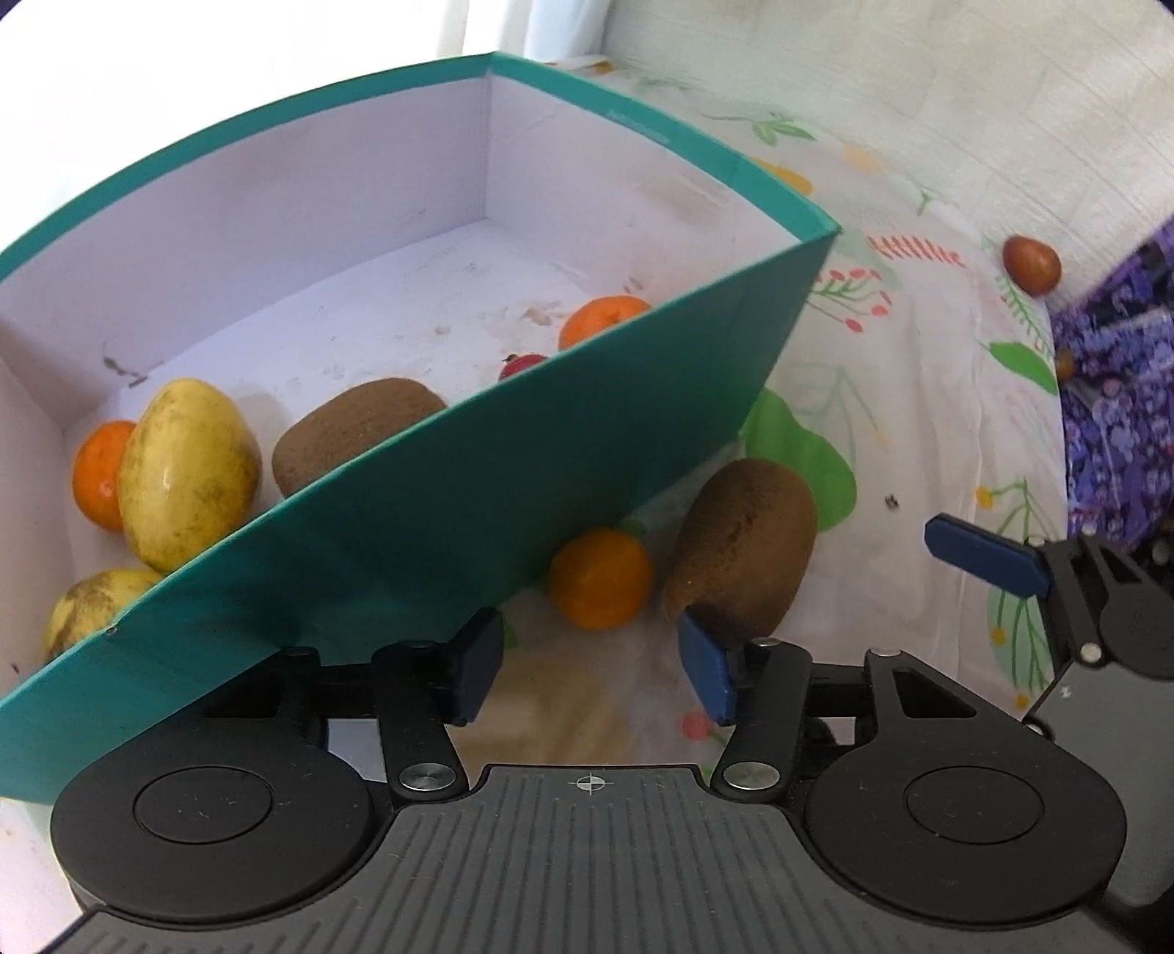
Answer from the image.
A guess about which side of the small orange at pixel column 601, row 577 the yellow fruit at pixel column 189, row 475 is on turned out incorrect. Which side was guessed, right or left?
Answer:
right
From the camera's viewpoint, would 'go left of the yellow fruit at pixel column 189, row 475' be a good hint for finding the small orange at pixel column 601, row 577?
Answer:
no
